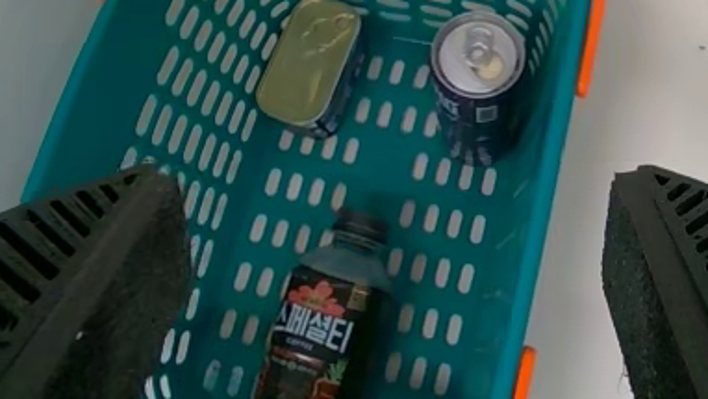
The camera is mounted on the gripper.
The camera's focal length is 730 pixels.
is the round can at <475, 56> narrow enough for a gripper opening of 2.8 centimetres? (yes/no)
no
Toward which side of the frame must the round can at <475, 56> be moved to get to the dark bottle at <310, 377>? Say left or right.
left
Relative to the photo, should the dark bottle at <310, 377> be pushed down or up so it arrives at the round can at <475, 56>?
up
